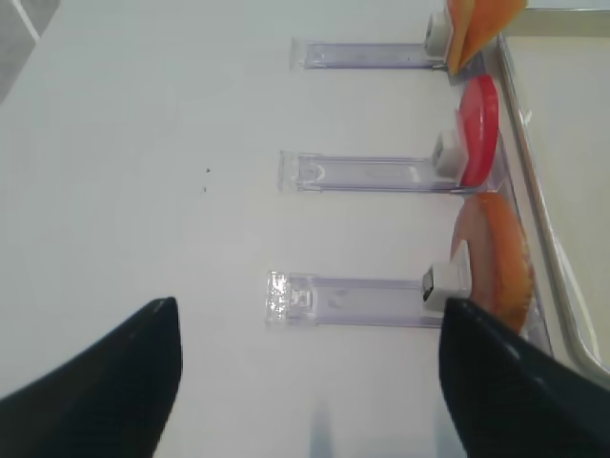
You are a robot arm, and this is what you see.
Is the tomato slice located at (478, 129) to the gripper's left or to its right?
right
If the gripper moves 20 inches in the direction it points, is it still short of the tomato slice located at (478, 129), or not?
nope
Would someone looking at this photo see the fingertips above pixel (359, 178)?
nope
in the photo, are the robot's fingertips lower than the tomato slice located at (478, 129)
yep
